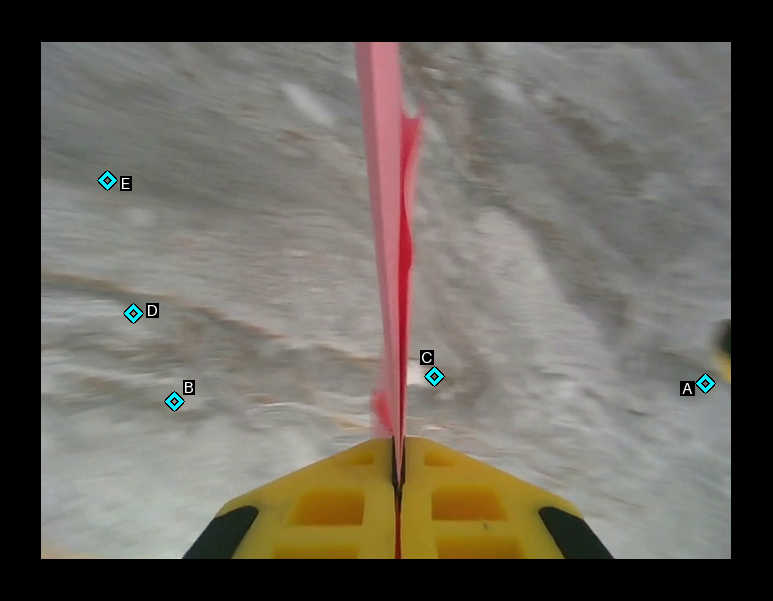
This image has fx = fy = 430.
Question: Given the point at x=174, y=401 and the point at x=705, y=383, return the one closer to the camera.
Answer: The point at x=174, y=401.

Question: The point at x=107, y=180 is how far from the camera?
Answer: 21.6cm.

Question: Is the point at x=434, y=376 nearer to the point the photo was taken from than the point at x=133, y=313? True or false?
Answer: False.

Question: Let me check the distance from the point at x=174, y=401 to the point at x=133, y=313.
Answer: 4.9cm.

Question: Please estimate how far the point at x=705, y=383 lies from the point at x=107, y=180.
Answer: 49.2cm.

